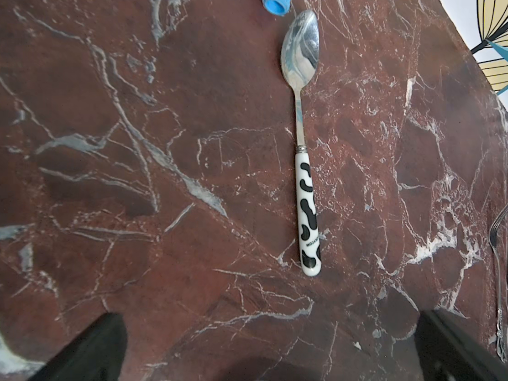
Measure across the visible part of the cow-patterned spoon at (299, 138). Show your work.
Physical span: about 17.1 cm
Edge pixels: (299, 13), (301, 266)
Span in the image = sqrt((301 - 299)^2 + (266 - 13)^2) = 253 px
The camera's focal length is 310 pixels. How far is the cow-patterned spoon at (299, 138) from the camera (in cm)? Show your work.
Depth = focal length * physical span / span in the image = 310 * 17.1 / 253 = 21.0 cm
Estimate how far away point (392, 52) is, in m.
0.33
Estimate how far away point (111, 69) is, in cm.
16.4
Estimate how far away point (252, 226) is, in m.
0.20
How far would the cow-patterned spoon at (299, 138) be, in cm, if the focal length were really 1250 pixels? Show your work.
Depth = focal length * physical span / span in the image = 1250 * 17.1 / 253 = 84.5 cm
